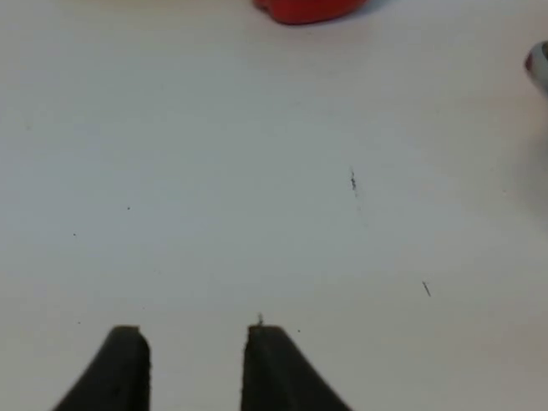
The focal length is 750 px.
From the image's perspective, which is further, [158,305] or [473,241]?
[473,241]

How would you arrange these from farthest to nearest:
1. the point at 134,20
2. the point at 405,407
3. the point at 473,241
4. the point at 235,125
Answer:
1. the point at 134,20
2. the point at 235,125
3. the point at 473,241
4. the point at 405,407

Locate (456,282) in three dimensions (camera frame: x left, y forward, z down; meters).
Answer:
(-0.075, 0.328, 0.032)

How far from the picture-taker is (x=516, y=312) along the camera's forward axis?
1.051 ft

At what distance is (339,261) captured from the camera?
0.33m

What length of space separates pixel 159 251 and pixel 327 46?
7.56 inches

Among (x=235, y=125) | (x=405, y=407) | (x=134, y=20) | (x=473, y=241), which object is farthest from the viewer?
(x=134, y=20)

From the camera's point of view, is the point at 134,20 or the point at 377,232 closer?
the point at 377,232

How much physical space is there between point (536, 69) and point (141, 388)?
0.844ft

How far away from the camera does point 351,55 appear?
44.8 cm

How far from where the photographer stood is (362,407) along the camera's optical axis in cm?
27.9

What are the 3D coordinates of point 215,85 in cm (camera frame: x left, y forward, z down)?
(3.2, 41.4, -6.6)

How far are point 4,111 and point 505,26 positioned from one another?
30.8 cm

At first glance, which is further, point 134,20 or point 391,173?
point 134,20

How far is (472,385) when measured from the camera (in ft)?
0.96

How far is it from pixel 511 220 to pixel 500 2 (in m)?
0.21

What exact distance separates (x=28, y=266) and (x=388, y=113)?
0.675ft

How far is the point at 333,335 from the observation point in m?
0.30

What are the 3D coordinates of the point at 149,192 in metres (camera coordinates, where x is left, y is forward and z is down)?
(0.058, 0.347, -0.006)

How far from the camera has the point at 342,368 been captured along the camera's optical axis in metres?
0.29

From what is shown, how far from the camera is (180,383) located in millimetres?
277

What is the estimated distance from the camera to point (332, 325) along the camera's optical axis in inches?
11.99
